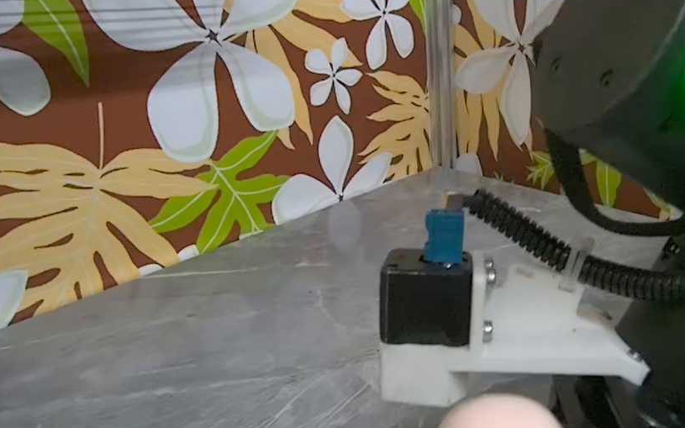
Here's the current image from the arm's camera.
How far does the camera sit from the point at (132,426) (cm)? Close to 45.4 cm.
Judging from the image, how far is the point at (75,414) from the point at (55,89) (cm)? roughly 31.2 cm
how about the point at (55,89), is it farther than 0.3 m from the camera Yep
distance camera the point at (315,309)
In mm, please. Approximately 577 mm.
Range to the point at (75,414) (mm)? Roughly 479 mm from the viewpoint.
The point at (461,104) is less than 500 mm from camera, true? Nope
